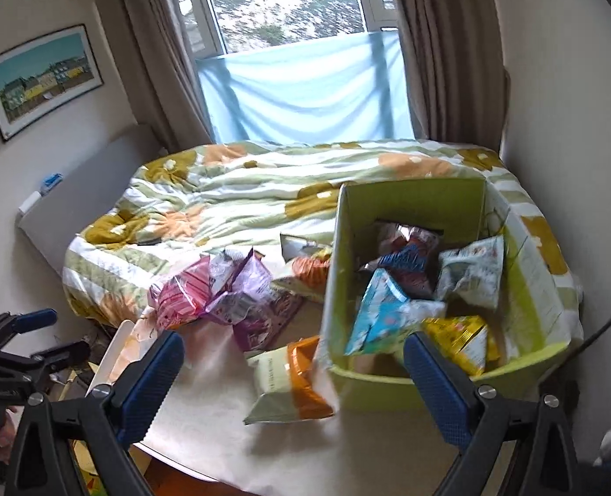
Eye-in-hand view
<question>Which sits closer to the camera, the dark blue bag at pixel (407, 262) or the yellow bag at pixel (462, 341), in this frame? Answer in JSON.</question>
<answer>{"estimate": "yellow bag"}</answer>
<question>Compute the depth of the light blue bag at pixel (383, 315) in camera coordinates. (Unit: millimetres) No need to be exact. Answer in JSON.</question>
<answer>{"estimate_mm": 290}</answer>
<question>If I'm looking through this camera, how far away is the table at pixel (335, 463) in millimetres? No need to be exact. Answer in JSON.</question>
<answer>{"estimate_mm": 231}</answer>
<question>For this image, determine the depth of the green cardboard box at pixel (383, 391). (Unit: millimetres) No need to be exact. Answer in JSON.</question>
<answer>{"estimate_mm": 206}</answer>
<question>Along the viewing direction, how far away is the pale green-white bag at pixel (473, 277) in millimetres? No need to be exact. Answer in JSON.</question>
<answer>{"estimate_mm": 298}</answer>
